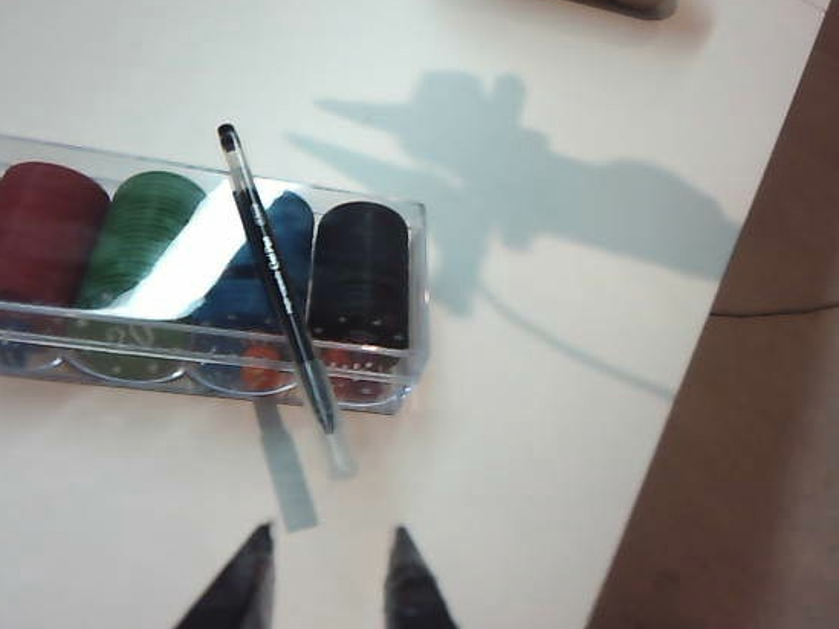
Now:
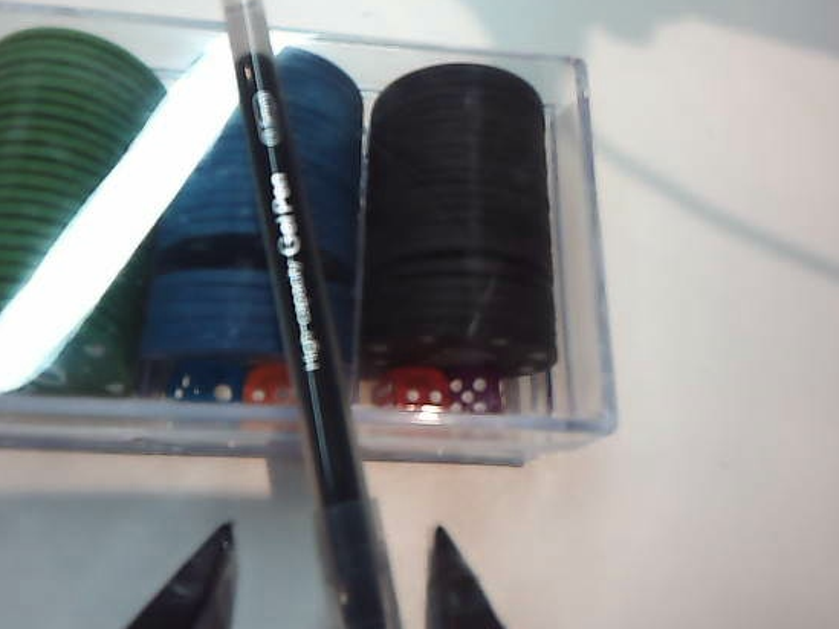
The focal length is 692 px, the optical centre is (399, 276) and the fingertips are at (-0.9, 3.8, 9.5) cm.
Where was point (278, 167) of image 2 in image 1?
[266, 234]
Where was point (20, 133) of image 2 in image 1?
[151, 215]
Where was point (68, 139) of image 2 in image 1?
[172, 220]
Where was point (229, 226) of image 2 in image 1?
[249, 260]
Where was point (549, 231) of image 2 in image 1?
[405, 278]
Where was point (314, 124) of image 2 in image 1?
[289, 221]
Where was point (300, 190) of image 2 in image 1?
[277, 245]
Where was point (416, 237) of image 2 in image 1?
[338, 274]
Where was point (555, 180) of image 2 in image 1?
[411, 257]
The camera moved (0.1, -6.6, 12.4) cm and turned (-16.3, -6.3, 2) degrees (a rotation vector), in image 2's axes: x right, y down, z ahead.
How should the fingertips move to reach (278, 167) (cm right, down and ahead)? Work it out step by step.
Match in image 1: (266, 234)
Lens distortion: small
Without the rotation = (266, 234) rotated by (16.3, 6.3, -2) degrees = (334, 33)
Disparity in y = 33 − 167 = -134 px
Pixels from centre = 33 − 276 = -243 px
Depth = (focal length × move down − pixels from centre × move ahead) / disparity = (692 × (-6.6) − (-243) × 12.4) / (-134) = (-4567.2 − (-3013.2)) / (-134) = -1554 / (-134) = 11.6 cm
Right of the camera = (x − centre x) × depth / focal length = (278 − 399) × 11.6 / 692 = -2.0 cm
Down from the camera = (y − centre y) × depth / focal length = (167 − 276) × 11.6 / 692 = -1.8 cm
From the fingertips = (right, down, depth) − fingertips = (-2.0, -1.8, 11.6) − (-0.9, 3.8, 9.5) = (-1.1, -5.6, 2.1) cm
Would closing now pinch that exact spot? no
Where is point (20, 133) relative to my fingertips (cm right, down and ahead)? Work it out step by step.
Match in image 1: (151, 215)
Lens distortion: small
Without the rotation = (151, 215) rotated by (16.3, 6.3, -2) degrees = (216, 19)
Disparity in x = 216 − 20 = 196 px
Pixels from centre = 216 − 399 = -183 px
Depth = (focal length × move right − pixels from centre × move ahead) / disparity = (692 × 0.1 − (-183) × 12.4) / 196 = (69.2 − (-2269.2)) / 196 = 2338.4 / 196 = 11.9 cm
Right of the camera = (x − centre x) × depth / focal length = (20 − 399) × 11.9 / 692 = -6.5 cm
Down from the camera = (y − centre y) × depth / focal length = (133 − 276) × 11.9 / 692 = -2.5 cm
From the fingertips = (right, down, depth) − fingertips = (-6.5, -2.5, 11.9) − (-0.9, 3.8, 9.5) = (-5.6, -6.3, 2.4) cm
Would closing now pinch that exact spot? no
